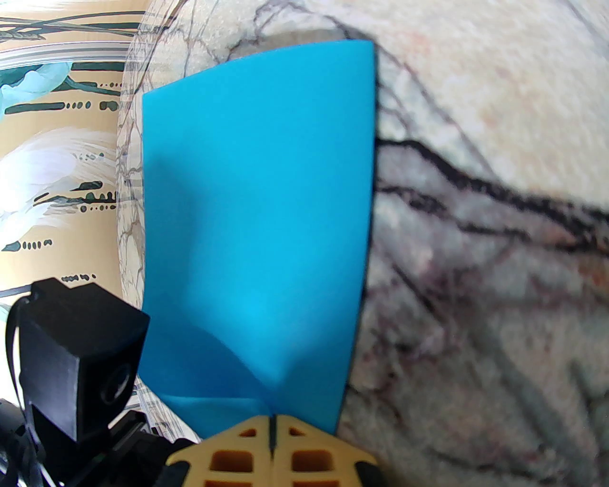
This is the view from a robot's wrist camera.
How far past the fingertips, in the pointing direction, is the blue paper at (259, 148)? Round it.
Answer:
Approx. 3 centimetres.
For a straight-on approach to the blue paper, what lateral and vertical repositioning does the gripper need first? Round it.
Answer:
1 centimetre to the left and 7 centimetres up.
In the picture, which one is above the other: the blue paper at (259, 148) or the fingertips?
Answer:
The blue paper at (259, 148) appears above the fingertips in the picture.
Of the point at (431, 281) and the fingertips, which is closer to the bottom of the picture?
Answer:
The fingertips are nearer the bottom of the picture than the point at (431, 281).
